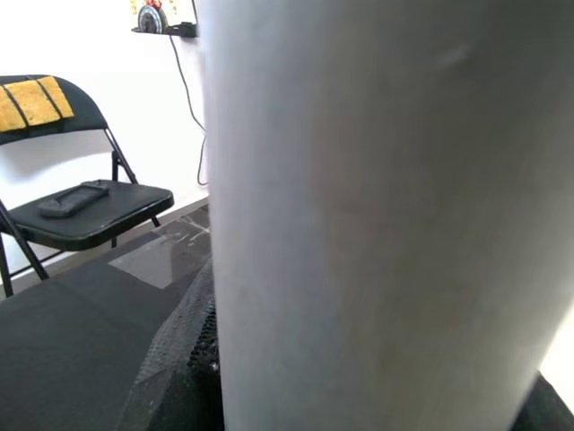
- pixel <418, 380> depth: 6 cm
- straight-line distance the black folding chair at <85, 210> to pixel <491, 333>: 110 cm
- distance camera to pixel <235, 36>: 4 cm
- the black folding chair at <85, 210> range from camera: 99 cm
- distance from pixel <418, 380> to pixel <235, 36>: 6 cm
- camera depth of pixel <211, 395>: 6 cm
